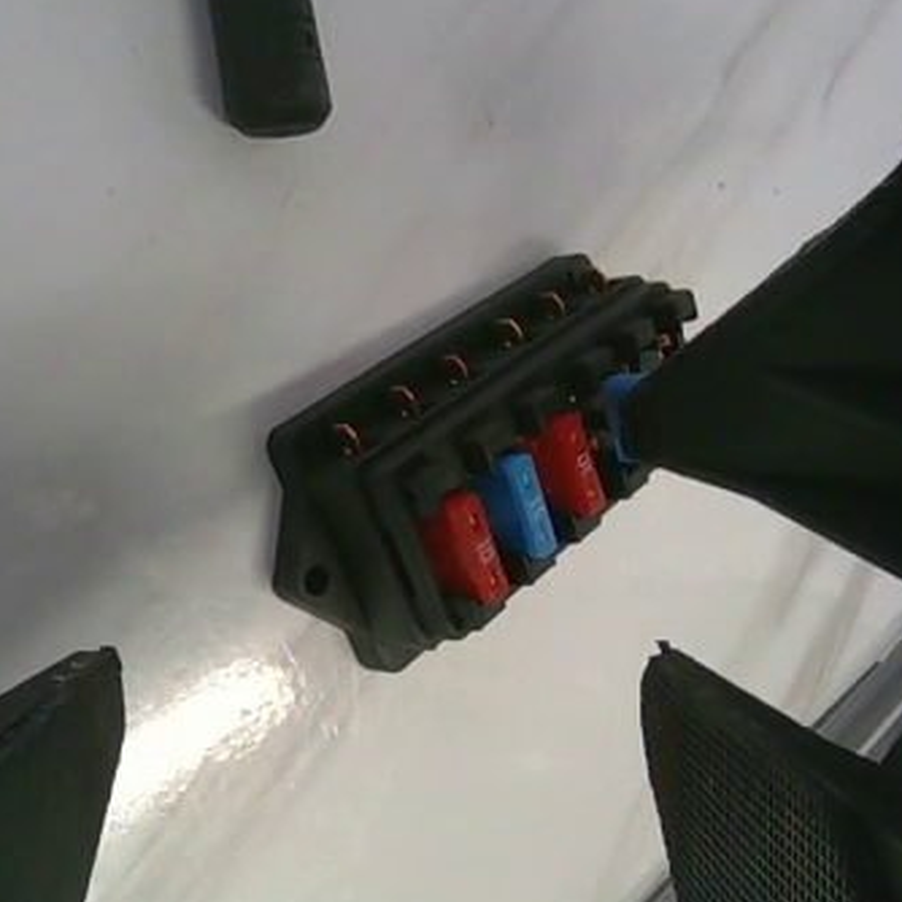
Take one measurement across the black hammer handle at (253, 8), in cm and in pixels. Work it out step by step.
Actual size ≈ 1.7 cm
Endpoints: (212, 15), (308, 0)
Size in the image = √((308 - 212)² + (15 - 0)²) = 97 px
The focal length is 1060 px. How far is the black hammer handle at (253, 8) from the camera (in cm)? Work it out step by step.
Distance = focal length × actual size / size in the image = 1060 × 1.7 / 97 = 18.6 cm
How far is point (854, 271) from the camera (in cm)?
15.0
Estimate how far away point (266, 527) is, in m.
0.194
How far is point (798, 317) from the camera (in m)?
0.161
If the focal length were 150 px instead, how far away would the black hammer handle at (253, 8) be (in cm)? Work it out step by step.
Distance = focal length × actual size / size in the image = 150 × 1.7 / 97 = 2.6 cm
